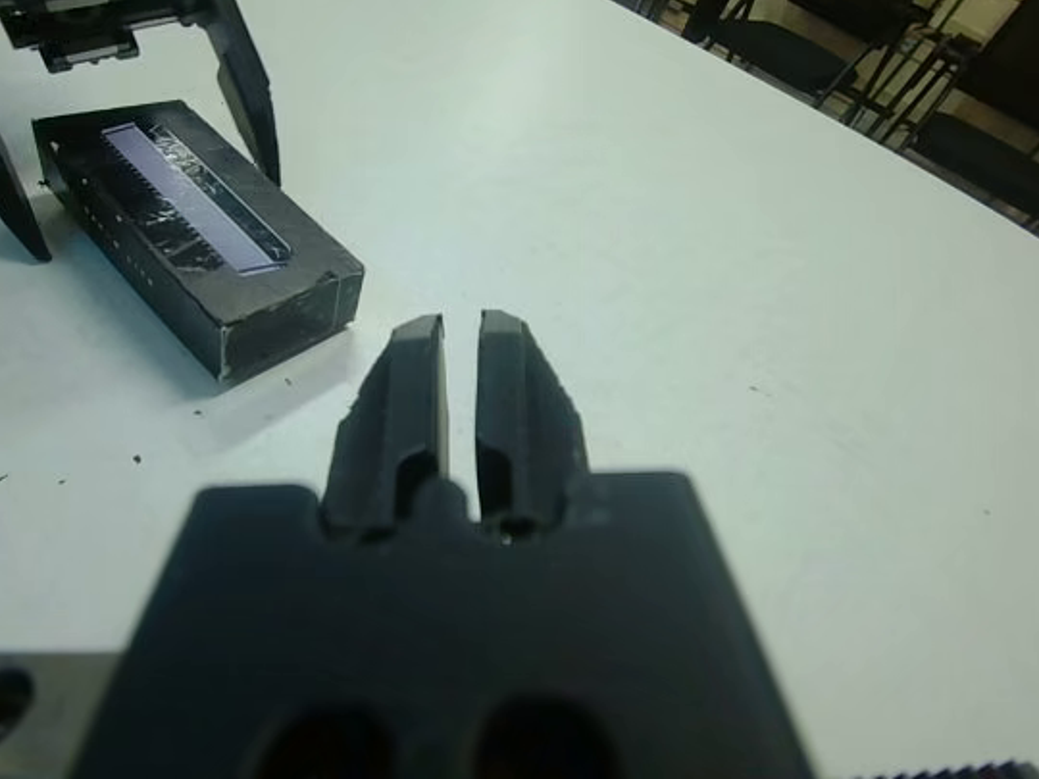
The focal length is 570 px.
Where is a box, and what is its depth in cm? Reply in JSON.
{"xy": [235, 268], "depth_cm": 17.9}
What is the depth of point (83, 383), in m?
0.165
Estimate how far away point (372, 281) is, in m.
0.225
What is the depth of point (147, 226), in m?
0.181
